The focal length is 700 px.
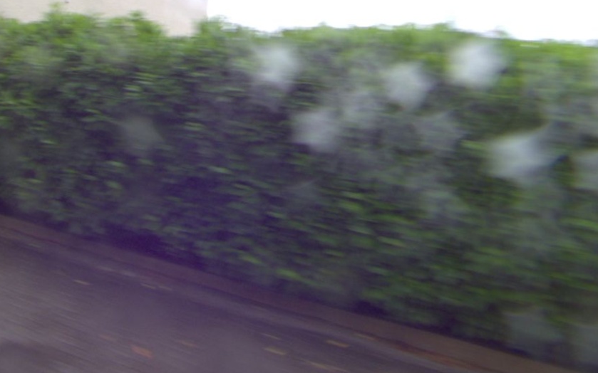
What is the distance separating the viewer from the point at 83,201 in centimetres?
591

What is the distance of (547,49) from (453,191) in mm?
1079

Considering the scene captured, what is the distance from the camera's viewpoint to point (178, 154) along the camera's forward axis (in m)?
5.49

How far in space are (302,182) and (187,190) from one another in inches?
38.0

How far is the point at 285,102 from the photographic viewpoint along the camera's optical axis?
5.11 m

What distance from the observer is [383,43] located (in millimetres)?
5204

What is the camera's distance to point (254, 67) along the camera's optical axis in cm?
523

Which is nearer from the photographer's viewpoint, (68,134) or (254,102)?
(254,102)

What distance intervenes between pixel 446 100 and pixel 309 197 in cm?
113

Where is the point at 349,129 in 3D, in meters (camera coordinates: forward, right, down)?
(4.91, 0.34, -0.39)

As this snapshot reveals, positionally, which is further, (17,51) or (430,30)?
(17,51)

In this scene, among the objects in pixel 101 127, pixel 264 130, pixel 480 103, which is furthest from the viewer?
pixel 101 127

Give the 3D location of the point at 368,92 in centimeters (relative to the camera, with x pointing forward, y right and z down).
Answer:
(499, 47, -64)

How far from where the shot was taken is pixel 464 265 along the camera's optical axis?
4.72m

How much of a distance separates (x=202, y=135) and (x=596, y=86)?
8.78 feet

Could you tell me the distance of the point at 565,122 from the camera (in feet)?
14.5

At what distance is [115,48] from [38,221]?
2.37 metres

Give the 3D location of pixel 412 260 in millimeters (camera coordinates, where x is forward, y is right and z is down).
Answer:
(4800, 725, 456)

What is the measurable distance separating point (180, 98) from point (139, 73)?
1.76 ft

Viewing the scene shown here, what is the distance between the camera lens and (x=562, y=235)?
14.6 ft

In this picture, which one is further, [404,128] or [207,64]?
[207,64]

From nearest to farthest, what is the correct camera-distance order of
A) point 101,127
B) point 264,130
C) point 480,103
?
point 480,103 < point 264,130 < point 101,127

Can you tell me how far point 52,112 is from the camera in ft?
19.9
